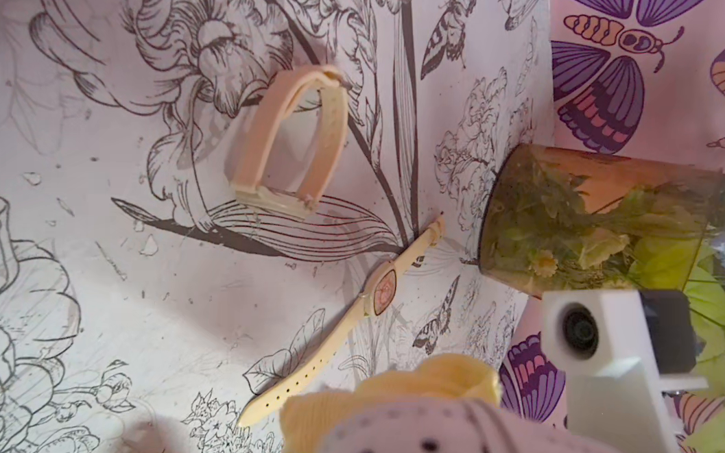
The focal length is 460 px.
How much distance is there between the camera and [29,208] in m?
0.126

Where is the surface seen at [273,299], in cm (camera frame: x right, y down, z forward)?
(-4.8, 3.5, 23.5)

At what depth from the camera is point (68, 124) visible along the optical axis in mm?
129

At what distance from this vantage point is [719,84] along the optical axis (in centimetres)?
52.0

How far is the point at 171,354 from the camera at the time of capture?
187 millimetres

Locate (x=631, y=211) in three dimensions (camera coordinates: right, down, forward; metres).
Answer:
(0.240, -0.013, 0.452)

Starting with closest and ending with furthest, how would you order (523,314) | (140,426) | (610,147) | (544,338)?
(140,426) → (544,338) → (610,147) → (523,314)

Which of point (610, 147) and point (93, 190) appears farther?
point (610, 147)

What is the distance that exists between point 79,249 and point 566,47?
555mm

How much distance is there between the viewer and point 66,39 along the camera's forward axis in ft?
0.402

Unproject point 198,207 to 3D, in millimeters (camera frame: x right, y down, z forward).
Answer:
(-67, -7, 179)

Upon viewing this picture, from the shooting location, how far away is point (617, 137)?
64.7 cm

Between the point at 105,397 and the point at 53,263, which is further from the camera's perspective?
the point at 105,397

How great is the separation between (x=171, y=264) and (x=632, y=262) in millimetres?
418

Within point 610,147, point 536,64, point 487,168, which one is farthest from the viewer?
point 610,147

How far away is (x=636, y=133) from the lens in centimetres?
62.7

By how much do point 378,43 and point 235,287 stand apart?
5.63 inches

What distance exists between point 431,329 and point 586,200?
185 mm

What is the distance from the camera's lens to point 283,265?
0.770ft

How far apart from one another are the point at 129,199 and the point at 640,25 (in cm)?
52.3

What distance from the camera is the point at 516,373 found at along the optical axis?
812mm

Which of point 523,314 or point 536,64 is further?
point 523,314

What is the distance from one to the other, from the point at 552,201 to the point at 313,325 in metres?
0.297
